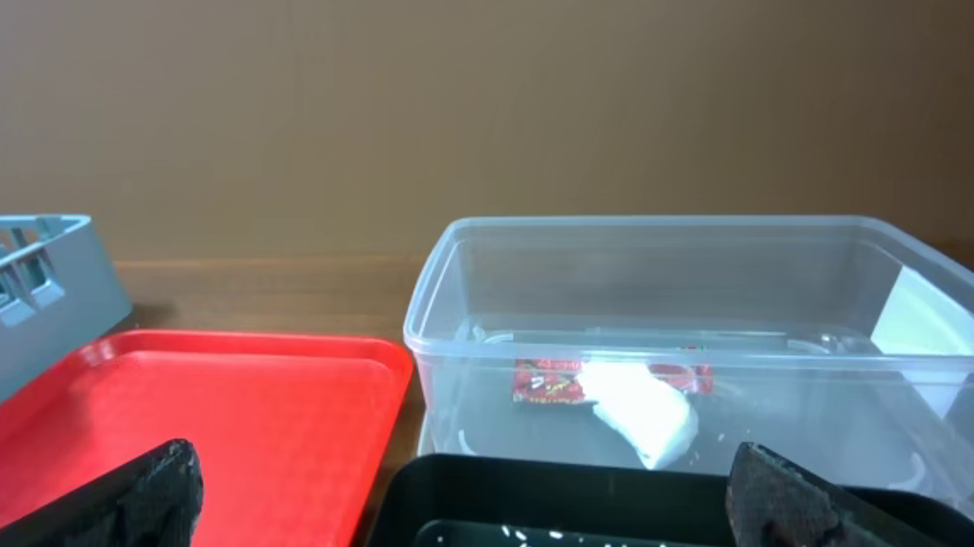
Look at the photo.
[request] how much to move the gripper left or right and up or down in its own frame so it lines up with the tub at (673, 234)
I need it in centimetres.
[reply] The alignment correction needed for the tub at (673, 234) in the gripper's frame is 15.5 cm to the right and 7.8 cm down.
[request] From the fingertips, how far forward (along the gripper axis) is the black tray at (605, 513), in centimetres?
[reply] 13.6 cm along the approach axis.
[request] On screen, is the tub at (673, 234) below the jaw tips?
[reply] No.
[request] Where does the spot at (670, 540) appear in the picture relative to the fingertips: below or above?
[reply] The spot at (670, 540) appears below the fingertips in the picture.
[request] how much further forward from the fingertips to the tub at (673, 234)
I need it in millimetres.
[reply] Close to 314 mm.
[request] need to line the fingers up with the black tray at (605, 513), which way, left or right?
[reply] Right!
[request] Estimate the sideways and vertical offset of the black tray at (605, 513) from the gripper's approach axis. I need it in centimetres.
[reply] You'd move 7.4 cm to the right and 16.6 cm down.
